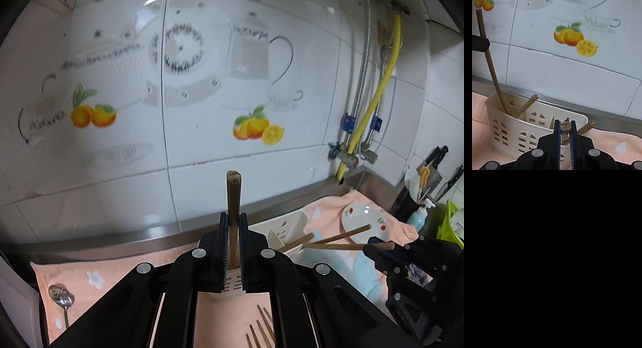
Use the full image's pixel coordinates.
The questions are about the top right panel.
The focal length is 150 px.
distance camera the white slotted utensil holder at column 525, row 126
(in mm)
241
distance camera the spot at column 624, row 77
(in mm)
322
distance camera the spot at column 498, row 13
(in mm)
303
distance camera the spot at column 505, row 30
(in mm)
318
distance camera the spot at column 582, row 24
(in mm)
290
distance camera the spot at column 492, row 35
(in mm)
328
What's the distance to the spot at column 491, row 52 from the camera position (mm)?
348
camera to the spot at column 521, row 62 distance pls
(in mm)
348
